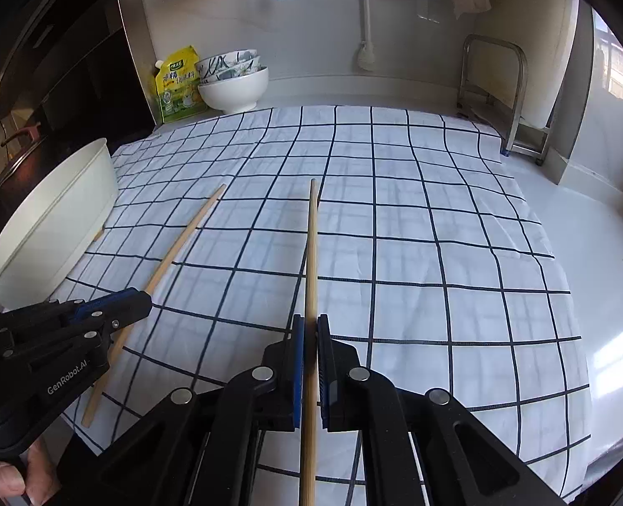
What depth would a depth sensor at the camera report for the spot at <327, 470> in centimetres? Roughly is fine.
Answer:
About 9 centimetres.
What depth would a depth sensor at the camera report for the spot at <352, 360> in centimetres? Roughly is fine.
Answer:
About 9 centimetres.
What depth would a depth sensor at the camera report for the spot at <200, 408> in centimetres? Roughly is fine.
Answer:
About 6 centimetres.
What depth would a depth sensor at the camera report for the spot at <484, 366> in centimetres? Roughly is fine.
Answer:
About 11 centimetres.
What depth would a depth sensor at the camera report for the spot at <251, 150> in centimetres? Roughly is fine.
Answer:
About 29 centimetres.
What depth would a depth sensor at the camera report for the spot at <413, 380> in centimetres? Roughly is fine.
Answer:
About 11 centimetres.
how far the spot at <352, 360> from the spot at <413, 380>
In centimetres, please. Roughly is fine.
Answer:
roughly 5 centimetres
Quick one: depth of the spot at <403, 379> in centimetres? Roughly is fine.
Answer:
11 centimetres, roughly.
